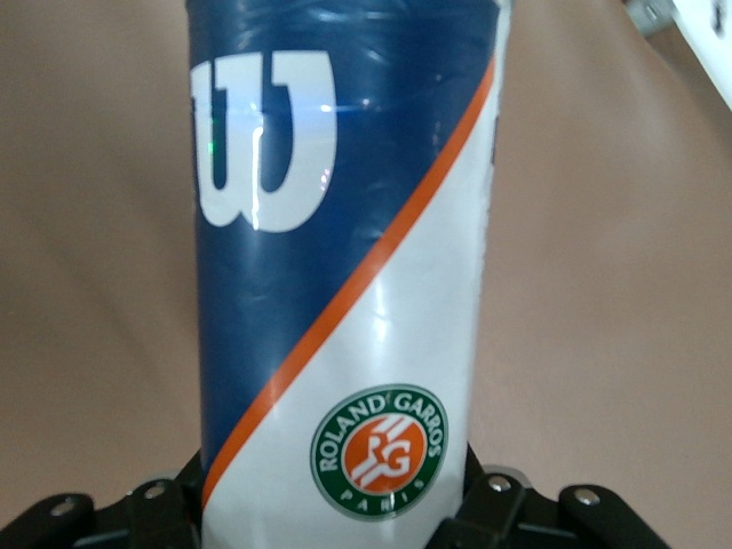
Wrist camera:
### Depth reading at the spot at (595,420)? Use inches.
14.0 in.

### Give the depth of the spot at (444,438) relative to the camera. Use inches.
3.8 in.

### Report the point-to-point distance between the tennis can located at (344,285) and the spot at (145,178). Use inches.
12.7 in.

### Is the tennis can located at (344,285) less than 4.9 in out from the lens?
Yes.

### camera to the spot at (468,153) distance pls
Use inches.
3.3 in.

### Need depth of the spot at (692,269) from the camera. Use inches.
14.2 in.

### I'm trying to figure out if the spot at (145,178) or the spot at (265,100) is closer to the camera. Which?
The spot at (265,100).

### From the camera's point of view, is the spot at (439,400) more than 2 in away?
Yes.

